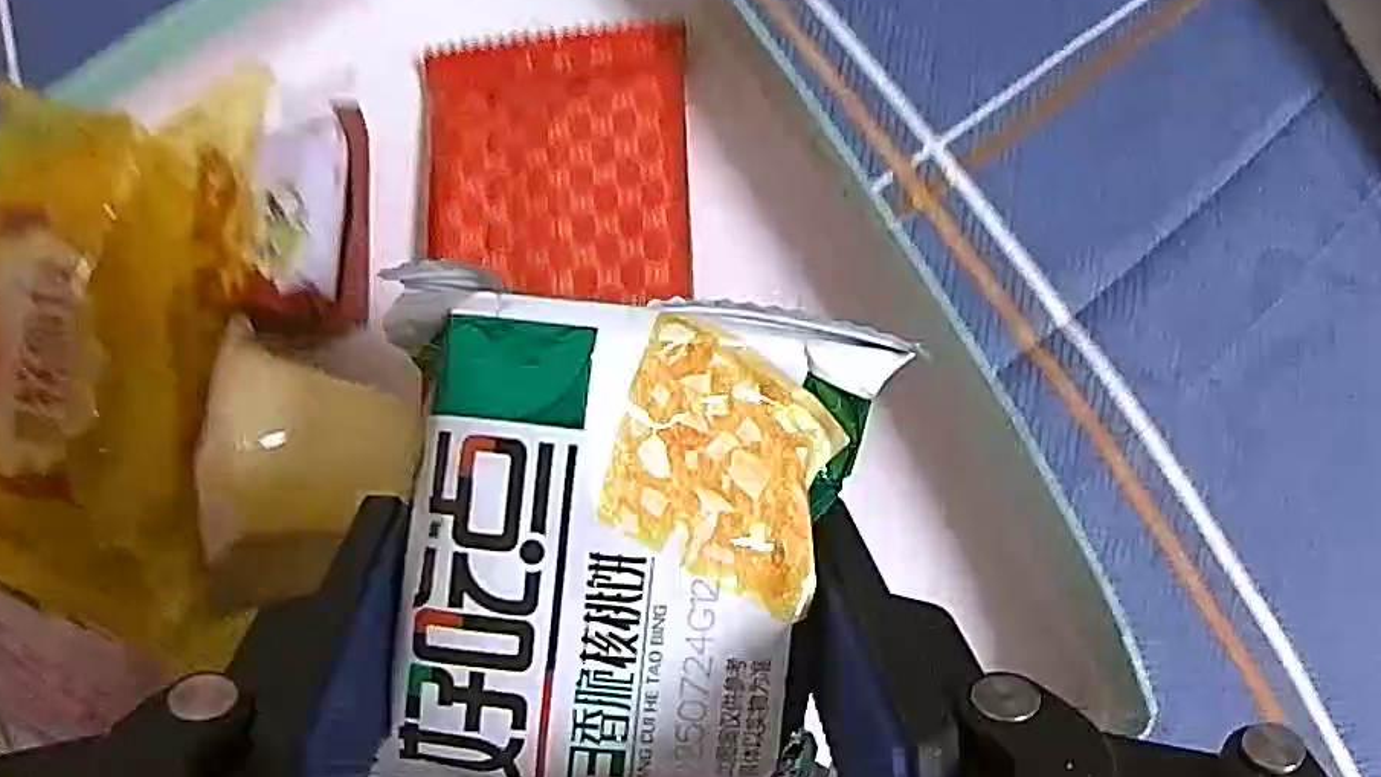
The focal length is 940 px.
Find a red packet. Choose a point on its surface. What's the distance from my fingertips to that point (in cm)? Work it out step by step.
Where the fingertips would meet: at (598, 528), depth ≈ 12.9 cm
Red packet: at (554, 142), depth ≈ 19.8 cm
Forward = object depth - fingertip depth = 19.8 - 12.9 = 6.9 cm
Right of the fingertips ≈ -0.9 cm
Down from the fingertips ≈ -6.3 cm
Straight-line distance = √(forward² + right² + down²) = √(6.9² + (-0.9)² + (-6.3)²) = 9.4 cm
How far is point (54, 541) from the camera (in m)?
0.139
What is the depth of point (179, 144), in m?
0.154
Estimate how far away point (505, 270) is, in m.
0.188
